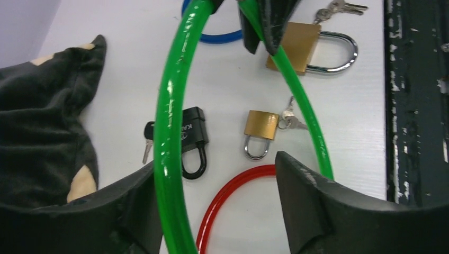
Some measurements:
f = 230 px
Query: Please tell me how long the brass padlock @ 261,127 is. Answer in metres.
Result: Maybe 0.06 metres.
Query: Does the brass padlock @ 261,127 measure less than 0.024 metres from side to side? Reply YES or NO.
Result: NO
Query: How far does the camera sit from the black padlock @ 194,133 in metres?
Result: I'd estimate 0.29 metres.
